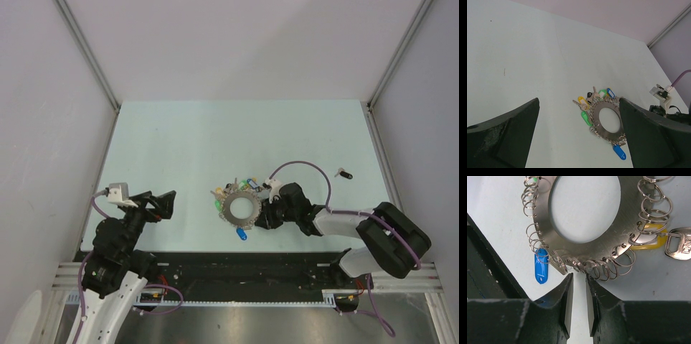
Operator: Which side of the fingers is the silver key located at column 678, row 246 on, and how far over?
A: left: 84 millimeters B: right: 84 millimeters
Robot: B
